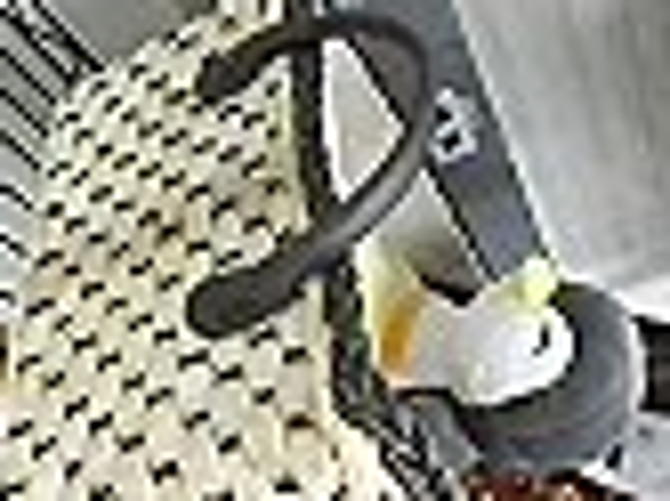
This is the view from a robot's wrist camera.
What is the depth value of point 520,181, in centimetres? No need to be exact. Depth: 66 cm.
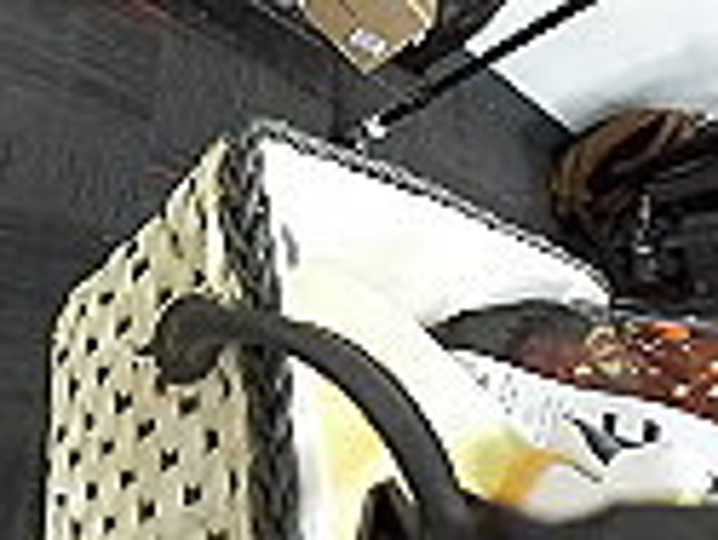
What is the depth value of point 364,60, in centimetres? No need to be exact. Depth: 85 cm.
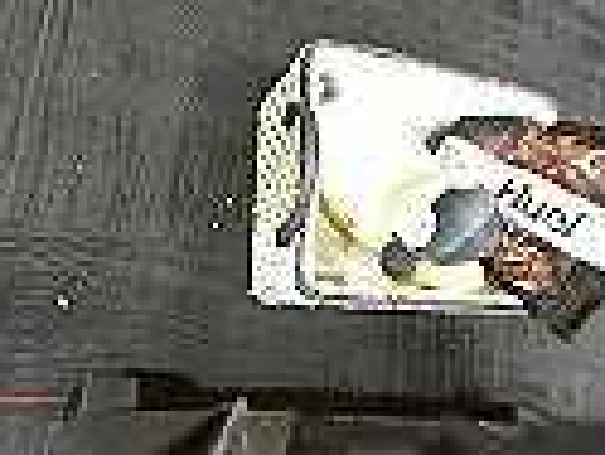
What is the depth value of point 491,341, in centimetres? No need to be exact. Depth: 74 cm.
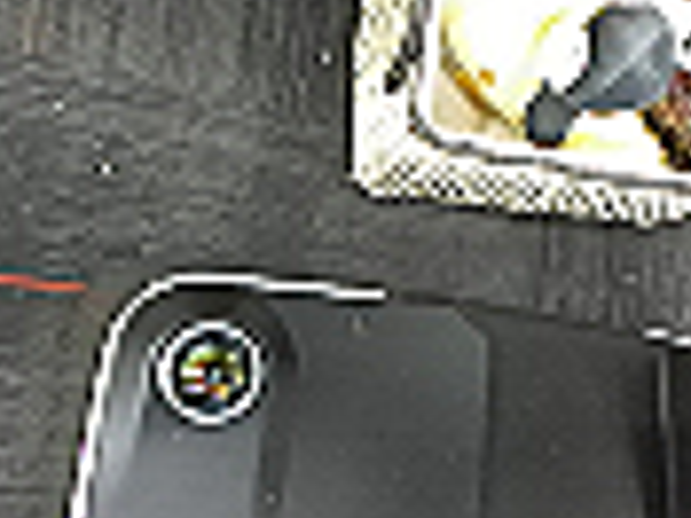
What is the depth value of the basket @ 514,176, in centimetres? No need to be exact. Depth: 63 cm.
